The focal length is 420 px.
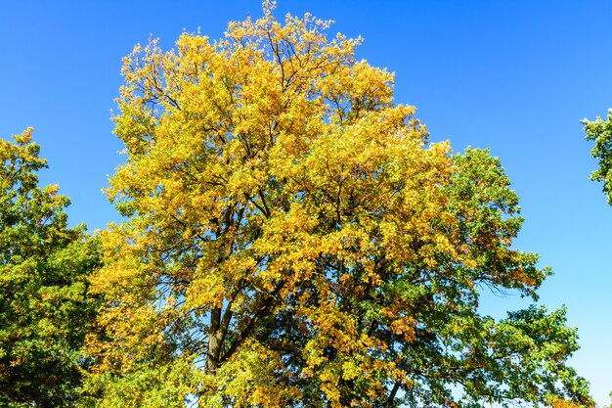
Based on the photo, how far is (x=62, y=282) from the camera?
2398cm

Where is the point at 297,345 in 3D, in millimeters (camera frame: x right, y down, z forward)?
(-340, 5806, 17359)

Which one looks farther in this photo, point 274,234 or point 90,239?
point 90,239

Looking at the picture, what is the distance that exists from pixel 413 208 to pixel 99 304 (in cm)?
1751

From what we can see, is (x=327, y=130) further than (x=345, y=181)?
Yes

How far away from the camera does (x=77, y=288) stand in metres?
21.2

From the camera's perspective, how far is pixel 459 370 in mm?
16078

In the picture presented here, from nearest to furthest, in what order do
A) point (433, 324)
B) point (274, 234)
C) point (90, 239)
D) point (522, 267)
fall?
point (274, 234) < point (433, 324) < point (522, 267) < point (90, 239)

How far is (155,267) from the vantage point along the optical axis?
50.8ft

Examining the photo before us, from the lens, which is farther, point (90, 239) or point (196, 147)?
point (90, 239)

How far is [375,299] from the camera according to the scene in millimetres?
15930

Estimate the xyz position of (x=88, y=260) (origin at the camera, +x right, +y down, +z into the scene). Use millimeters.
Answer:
(-12301, 3206, 23969)

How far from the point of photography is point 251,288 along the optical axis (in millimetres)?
15547

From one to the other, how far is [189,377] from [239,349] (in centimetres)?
202

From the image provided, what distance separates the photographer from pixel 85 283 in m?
24.2

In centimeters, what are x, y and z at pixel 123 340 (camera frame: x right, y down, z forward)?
(-650, 484, 1510)

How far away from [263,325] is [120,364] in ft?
18.5

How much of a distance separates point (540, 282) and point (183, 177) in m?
15.8

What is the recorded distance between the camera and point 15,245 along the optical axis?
20891mm

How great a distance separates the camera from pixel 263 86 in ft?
49.6

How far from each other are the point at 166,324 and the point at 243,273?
3.56 meters

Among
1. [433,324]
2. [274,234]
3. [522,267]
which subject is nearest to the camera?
[274,234]

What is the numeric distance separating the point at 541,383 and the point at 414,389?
15.2ft
